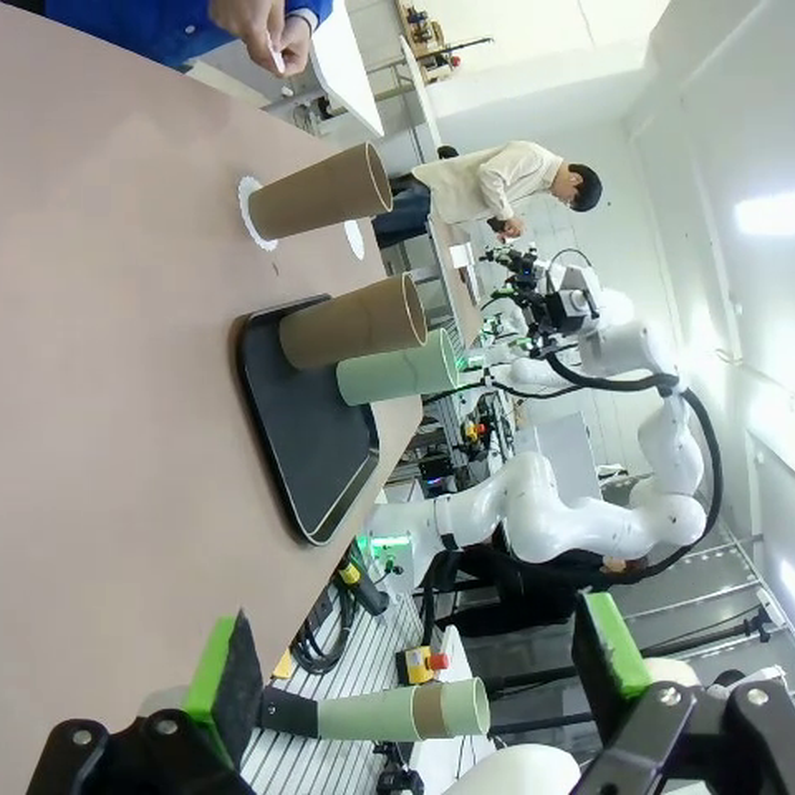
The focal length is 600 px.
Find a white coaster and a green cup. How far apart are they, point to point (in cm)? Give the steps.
White coaster: pixel (249, 183), depth ≈ 67.9 cm
Green cup: pixel (418, 371), depth ≈ 79.3 cm
Offset across the image ≈ 30.6 cm
Depth offset = 79.3 - 67.9 = 11.4 cm
Distance = √(offset across the image² + depth offset²) = √(30.6² + 11.4²) = 32.7 cm
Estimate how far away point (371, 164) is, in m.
0.64
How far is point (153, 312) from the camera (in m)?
0.45
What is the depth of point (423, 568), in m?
1.19
